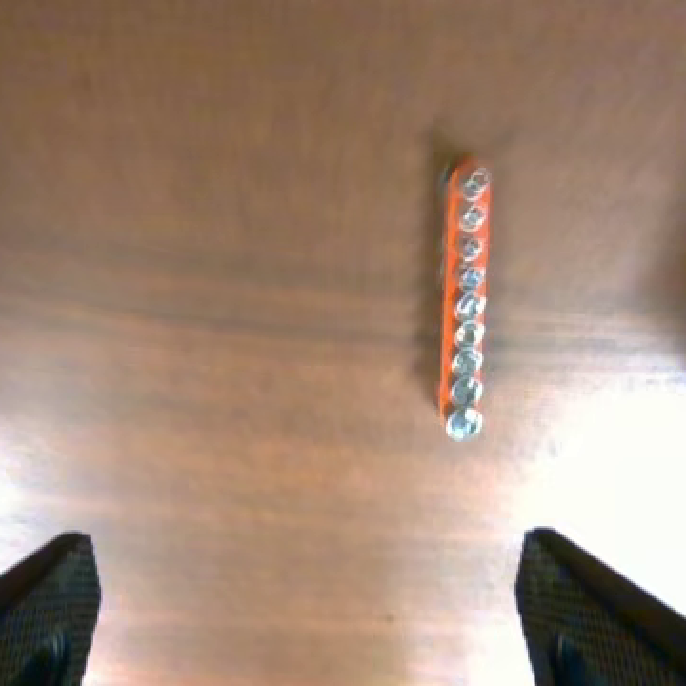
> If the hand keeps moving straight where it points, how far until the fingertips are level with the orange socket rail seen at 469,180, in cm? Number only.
18.1
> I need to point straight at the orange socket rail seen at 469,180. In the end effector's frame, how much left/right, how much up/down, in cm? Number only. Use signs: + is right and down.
6.3, -2.2
